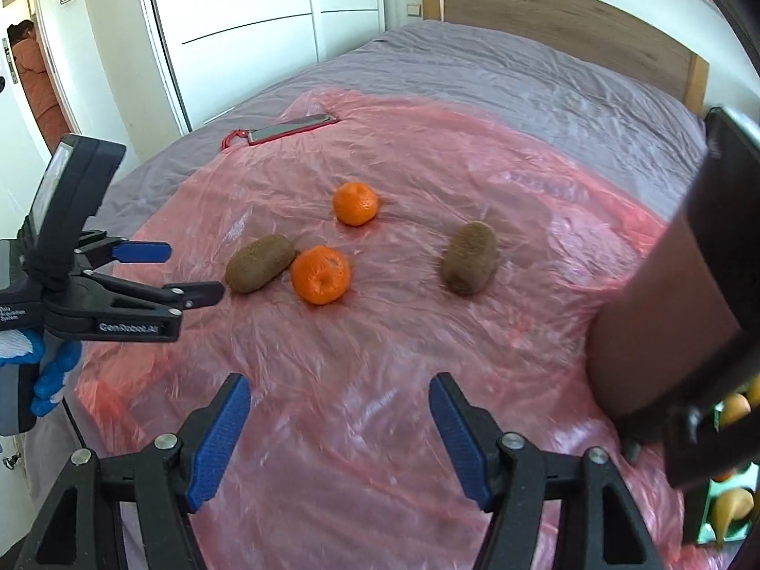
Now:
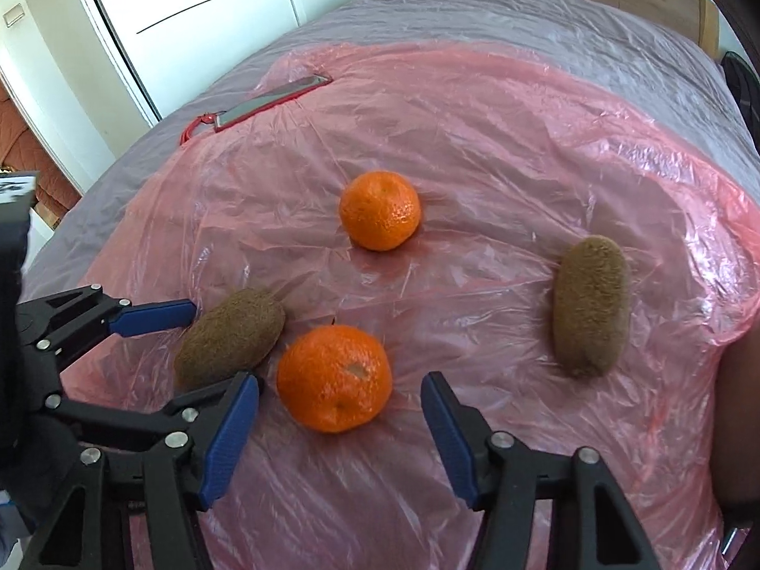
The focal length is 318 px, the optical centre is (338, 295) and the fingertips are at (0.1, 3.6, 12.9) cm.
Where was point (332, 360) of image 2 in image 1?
[321, 257]
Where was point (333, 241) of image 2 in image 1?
[327, 218]
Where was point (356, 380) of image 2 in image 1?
[332, 266]
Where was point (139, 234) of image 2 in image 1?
[195, 203]
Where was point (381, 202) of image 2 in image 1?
[355, 197]
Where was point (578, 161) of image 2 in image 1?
[483, 185]
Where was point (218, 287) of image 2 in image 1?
[254, 235]
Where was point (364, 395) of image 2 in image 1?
[336, 276]
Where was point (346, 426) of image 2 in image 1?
[323, 296]
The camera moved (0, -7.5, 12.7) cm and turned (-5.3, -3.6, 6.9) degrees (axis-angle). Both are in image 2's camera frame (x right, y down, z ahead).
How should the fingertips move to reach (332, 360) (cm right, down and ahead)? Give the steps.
Match in image 1: (321, 257)
Lens distortion: small
Corrected for the turn = (321, 257) rotated by (5.3, 3.6, -6.9) degrees = (335, 228)
Disparity in y = 228 - 360 = -132 px
Pixels from centre = 228 - 295 = -67 px
Depth = (focal length * move down - pixels from centre * move ahead) / disparity = (318 * (-7.5) - (-67) * 12.7) / (-132) = (-2385 - (-850.9)) / (-132) = -1534.1 / (-132) = 11.6 cm
Right of the camera = (x - centre x) * depth / focal length = (332 - 338) * 11.6 / 318 = -0.2 cm
Down from the camera = (y - centre y) * depth / focal length = (360 - 295) * 11.6 / 318 = 2.4 cm
Offset = (right, down, depth) - fingertips = (-0.2, 2.4, 11.6) - (0.1, 3.6, 12.9) = (-0.3, -1.2, -1.3) cm
Would closing now pinch that exact spot? maybe
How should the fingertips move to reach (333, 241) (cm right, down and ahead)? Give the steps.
Match in image 1: (327, 218)
Lens distortion: small
Corrected for the turn = (327, 218) rotated by (5.3, 3.6, -6.9) degrees = (336, 187)
Disparity in y = 187 - 241 = -54 px
Pixels from centre = 187 - 295 = -108 px
Depth = (focal length * move down - pixels from centre * move ahead) / disparity = (318 * (-7.5) - (-108) * 12.7) / (-54) = (-2385 - (-1371.6)) / (-54) = -1013.4 / (-54) = 18.8 cm
Right of the camera = (x - centre x) * depth / focal length = (333 - 338) * 18.8 / 318 = -0.3 cm
Down from the camera = (y - centre y) * depth / focal length = (241 - 295) * 18.8 / 318 = -3.2 cm
Offset = (right, down, depth) - fingertips = (-0.3, -3.2, 18.8) - (0.1, 3.6, 12.9) = (-0.4, -6.8, 5.9) cm
Would closing now pinch that exact spot? no
